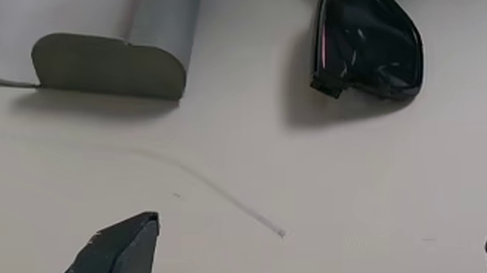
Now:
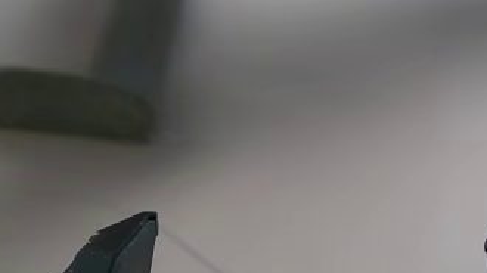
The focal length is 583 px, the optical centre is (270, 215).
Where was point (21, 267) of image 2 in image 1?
[76, 207]
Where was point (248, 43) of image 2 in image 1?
[265, 11]
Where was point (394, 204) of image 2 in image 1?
[398, 155]
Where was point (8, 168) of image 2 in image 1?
[58, 123]
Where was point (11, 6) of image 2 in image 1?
out of view
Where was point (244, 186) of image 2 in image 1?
[265, 139]
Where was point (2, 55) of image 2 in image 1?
[45, 21]
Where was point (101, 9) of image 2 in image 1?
out of view
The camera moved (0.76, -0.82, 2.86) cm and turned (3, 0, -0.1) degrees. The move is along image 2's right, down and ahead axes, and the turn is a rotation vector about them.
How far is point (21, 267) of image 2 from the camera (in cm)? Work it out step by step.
In image 1: (76, 207)
Lens distortion: small
Corrected for the turn = (76, 207) rotated by (-3, 0, 0.1) degrees = (76, 237)
Disparity in x = 76 - 21 = 55 px
Pixels from centre = 76 - 270 = -194 px
Depth = (focal length × move right - pixels from centre × move ahead) / disparity = (583 × 0.76 - (-194) × 2.86) / 55 = (443.08 - (-554.84)) / 55 = 997.92 / 55 = 18.1 cm
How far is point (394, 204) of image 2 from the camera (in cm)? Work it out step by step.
In image 1: (398, 155)
Lens distortion: small
Corrected for the turn = (398, 155) rotated by (-3, 0, 0.1) degrees = (398, 186)
Disparity in y = 186 - 204 = -18 px
Pixels from centre = 186 - 215 = -29 px
Depth = (focal length × move down - pixels from centre × move ahead) / disparity = (583 × (-0.82) - (-29) × 2.86) / (-18) = (-478.06 - (-82.94)) / (-18) = -395.12 / (-18) = 22.0 cm
